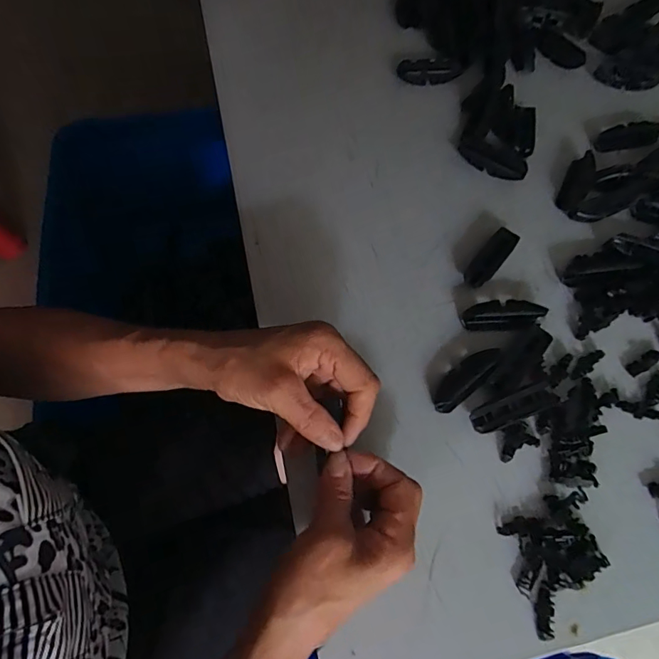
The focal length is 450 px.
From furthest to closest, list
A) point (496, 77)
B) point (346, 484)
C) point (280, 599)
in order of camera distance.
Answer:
point (496, 77) > point (346, 484) > point (280, 599)

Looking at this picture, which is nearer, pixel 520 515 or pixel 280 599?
pixel 280 599

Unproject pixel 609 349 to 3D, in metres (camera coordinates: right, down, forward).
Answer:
(0.240, 0.017, 0.389)

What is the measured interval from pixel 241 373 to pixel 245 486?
8.84 inches

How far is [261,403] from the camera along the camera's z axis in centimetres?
27.1

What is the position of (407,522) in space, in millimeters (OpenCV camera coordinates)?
(45, 112, 263)

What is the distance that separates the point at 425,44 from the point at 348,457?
487 mm

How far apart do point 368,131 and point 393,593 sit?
1.431ft

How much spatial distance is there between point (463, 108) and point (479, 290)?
0.23 metres

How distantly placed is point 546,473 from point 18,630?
342 millimetres

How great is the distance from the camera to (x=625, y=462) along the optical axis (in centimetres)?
35.4

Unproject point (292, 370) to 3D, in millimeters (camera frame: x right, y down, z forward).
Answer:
(-23, 25, 274)

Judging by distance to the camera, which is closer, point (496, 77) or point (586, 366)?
point (586, 366)

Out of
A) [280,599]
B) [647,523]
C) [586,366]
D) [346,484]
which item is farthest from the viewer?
[586,366]

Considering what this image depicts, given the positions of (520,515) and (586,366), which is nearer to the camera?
(520,515)

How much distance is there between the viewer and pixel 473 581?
12.70 inches

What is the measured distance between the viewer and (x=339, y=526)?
256mm

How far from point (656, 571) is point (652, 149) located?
1.348ft

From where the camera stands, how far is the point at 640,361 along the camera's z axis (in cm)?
38.6

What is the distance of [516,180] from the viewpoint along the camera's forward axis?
1.497 ft

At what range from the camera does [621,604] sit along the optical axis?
31.8 cm

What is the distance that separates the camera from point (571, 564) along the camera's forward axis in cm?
32.3

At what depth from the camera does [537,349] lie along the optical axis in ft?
1.24
